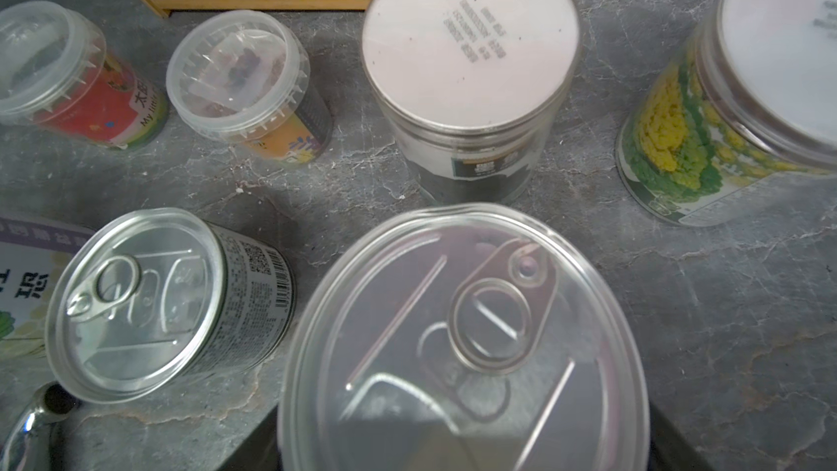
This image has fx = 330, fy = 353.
Q: What direction, left or right, puts the gripper in line with the end jar near 794,95?
A: right
Q: What is the two-direction offset between the gripper axis and the white-lidded jar near 470,25 in cm? Round it.
A: right by 0, up by 9
Q: In the gripper's frame, where vertically is the end jar near 794,95 compared with the gripper's line of pointing in cm? Round it.
A: up by 7
Q: How much more must the gripper move forward for its fingers to be level with the white-lidded jar near 470,25 in cm? Round it. Number only.
A: 8
Q: How far is the end jar near 794,95 from me, looking through this camera in cm? Round it. Number only.
A: 12
